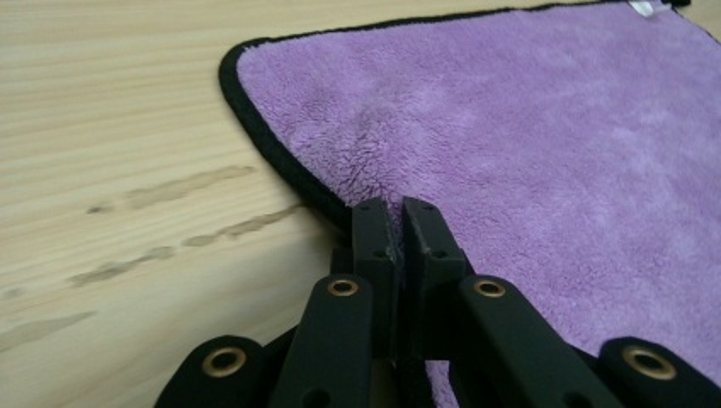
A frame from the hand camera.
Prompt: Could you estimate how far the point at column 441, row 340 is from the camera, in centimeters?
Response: Depth: 8.2 centimeters.

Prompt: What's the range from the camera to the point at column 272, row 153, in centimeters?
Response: Its depth is about 15.0 centimeters.

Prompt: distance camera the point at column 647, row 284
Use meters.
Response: Estimated at 0.156 meters.

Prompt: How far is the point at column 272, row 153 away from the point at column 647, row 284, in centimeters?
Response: Roughly 16.7 centimeters.

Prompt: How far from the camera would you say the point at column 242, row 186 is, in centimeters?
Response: It's 14.2 centimeters away.

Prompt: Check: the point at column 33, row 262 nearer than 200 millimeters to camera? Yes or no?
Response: Yes

